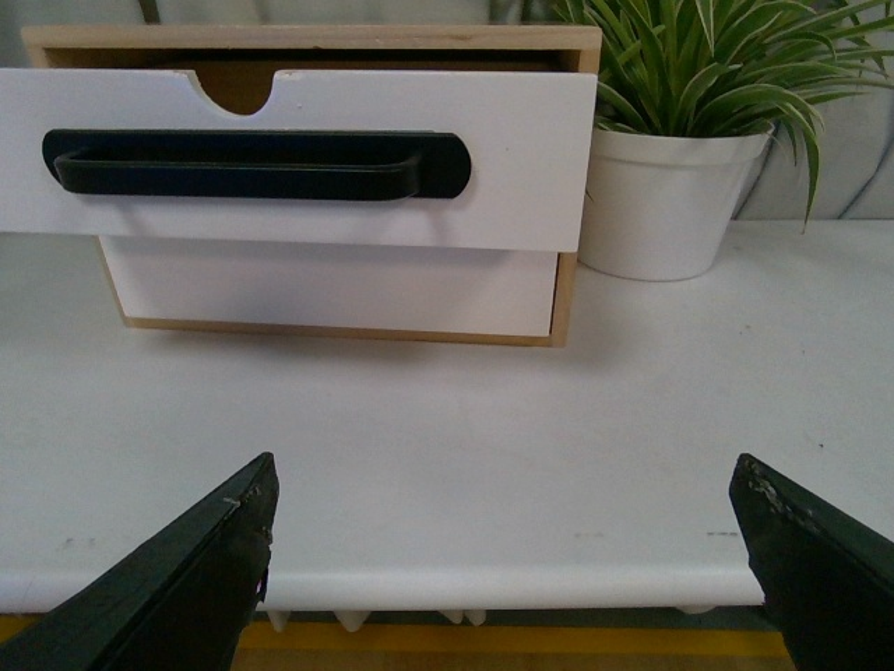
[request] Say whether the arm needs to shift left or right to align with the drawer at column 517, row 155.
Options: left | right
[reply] right
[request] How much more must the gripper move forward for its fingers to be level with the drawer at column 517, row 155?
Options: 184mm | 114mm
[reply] 184mm
